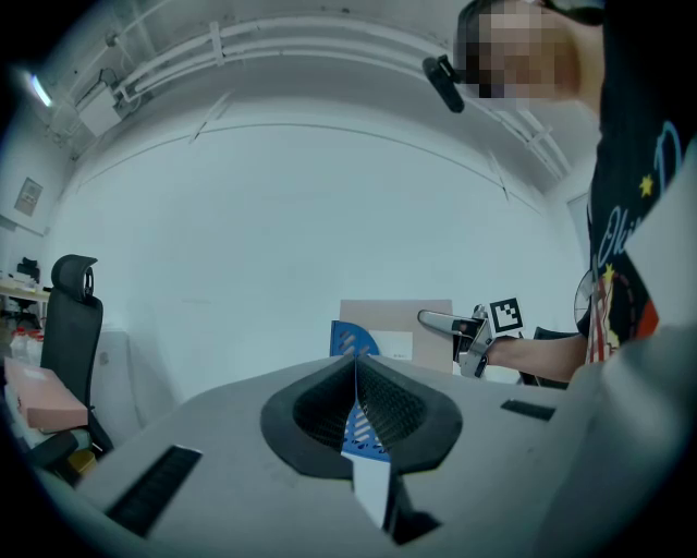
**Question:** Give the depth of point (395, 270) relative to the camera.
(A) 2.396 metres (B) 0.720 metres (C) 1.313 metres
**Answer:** B

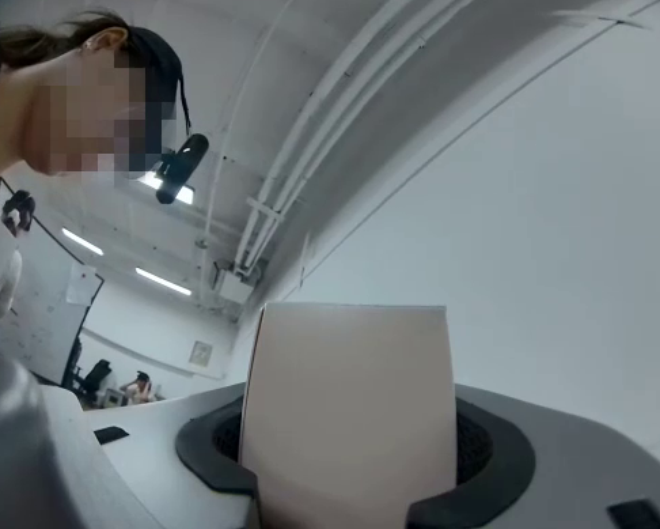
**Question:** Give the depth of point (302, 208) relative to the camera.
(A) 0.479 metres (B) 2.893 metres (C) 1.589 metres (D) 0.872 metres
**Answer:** B

